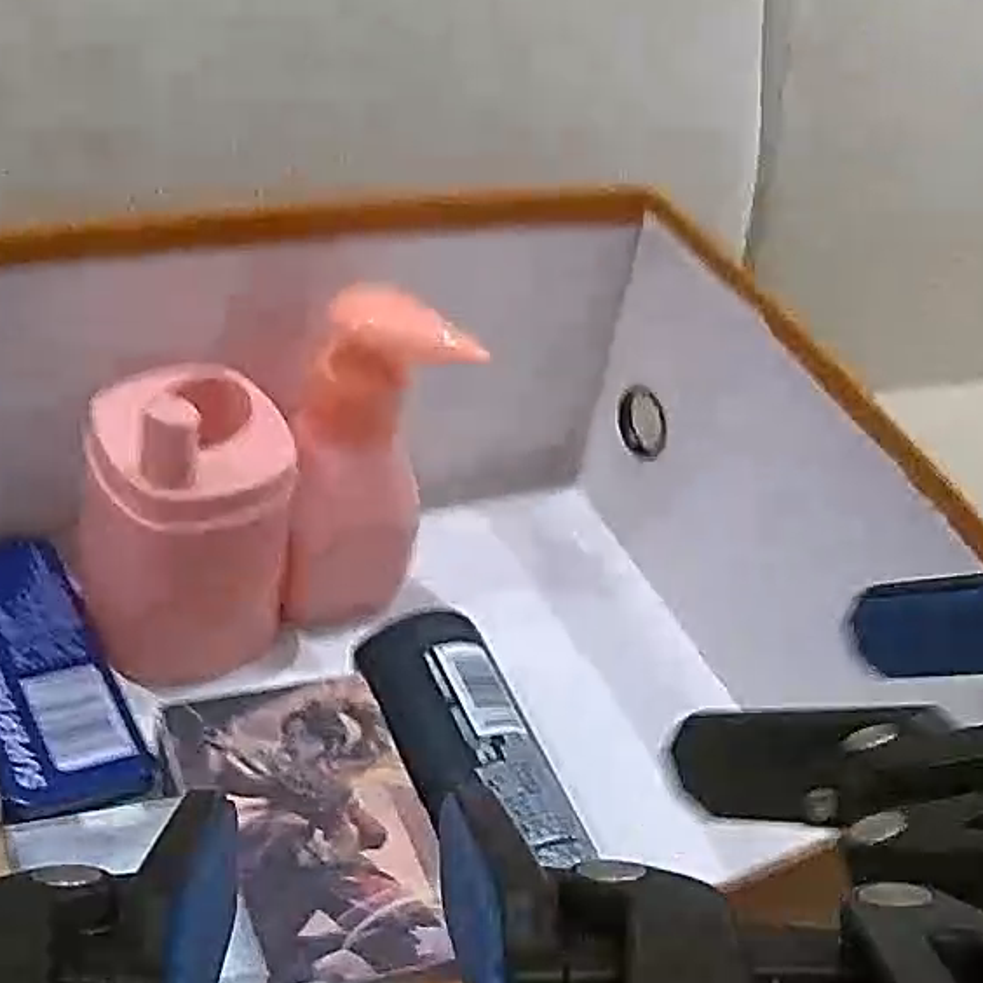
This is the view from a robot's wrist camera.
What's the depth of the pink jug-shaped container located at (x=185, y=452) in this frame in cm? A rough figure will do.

32 centimeters

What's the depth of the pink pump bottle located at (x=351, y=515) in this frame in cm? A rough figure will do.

35 centimeters

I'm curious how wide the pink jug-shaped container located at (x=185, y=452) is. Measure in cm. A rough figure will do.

5 centimeters

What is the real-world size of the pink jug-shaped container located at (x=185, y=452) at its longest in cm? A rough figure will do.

8 centimeters

